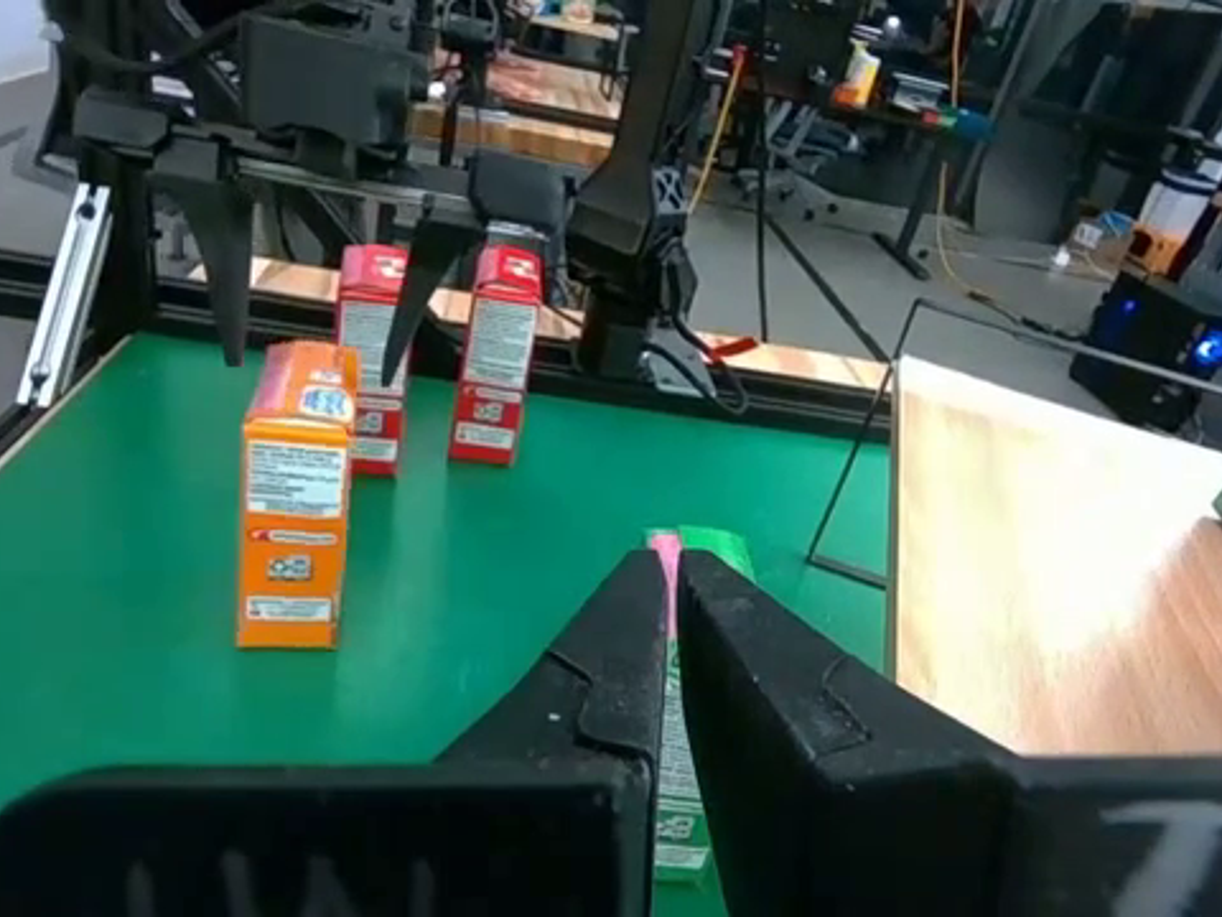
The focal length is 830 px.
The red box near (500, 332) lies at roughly 49.3 centimetres from the camera.
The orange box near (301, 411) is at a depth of 32.5 centimetres.
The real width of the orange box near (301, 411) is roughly 4.0 centimetres.
